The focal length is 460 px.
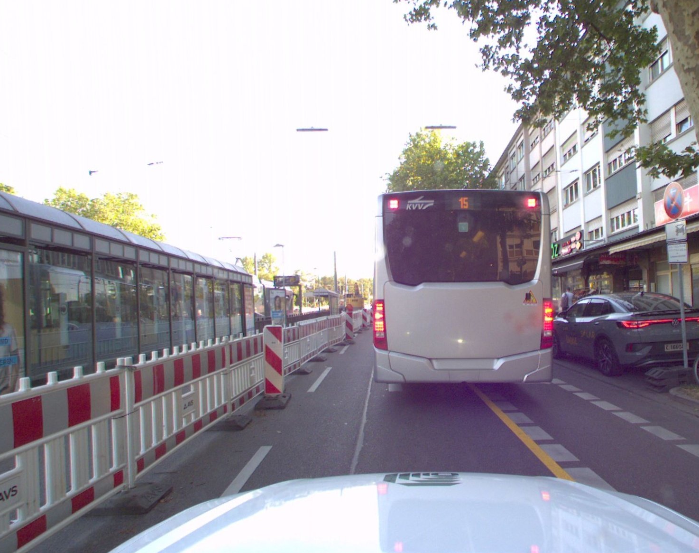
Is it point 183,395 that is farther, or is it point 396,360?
point 396,360

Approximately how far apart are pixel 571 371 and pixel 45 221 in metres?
9.39

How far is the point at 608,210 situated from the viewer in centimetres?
2121

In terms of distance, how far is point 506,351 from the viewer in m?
6.01

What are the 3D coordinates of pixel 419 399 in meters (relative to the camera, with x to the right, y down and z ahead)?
(0.99, 1.65, 6.12)

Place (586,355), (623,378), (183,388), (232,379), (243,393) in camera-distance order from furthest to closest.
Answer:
(586,355), (623,378), (243,393), (232,379), (183,388)

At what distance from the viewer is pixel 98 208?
204 ft

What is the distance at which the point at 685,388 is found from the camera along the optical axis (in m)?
6.26

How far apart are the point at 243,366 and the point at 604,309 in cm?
691

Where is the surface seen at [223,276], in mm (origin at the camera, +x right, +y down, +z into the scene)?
(-3597, 30, 14334)

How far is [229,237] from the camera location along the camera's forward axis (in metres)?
27.1

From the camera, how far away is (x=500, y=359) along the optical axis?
6.02m

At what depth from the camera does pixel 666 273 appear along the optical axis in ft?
55.2

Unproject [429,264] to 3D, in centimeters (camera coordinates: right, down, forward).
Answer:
(113, -17, 620)

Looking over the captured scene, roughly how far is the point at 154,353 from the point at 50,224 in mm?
3907

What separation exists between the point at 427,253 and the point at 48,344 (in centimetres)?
438

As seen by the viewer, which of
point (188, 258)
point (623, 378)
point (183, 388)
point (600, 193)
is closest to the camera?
point (183, 388)

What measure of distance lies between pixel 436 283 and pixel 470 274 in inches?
18.5

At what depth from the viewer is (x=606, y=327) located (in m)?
8.24

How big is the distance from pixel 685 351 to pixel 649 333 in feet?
2.44

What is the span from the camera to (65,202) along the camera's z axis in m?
64.4

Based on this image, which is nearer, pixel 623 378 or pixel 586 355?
pixel 623 378

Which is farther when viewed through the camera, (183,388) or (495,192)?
(495,192)
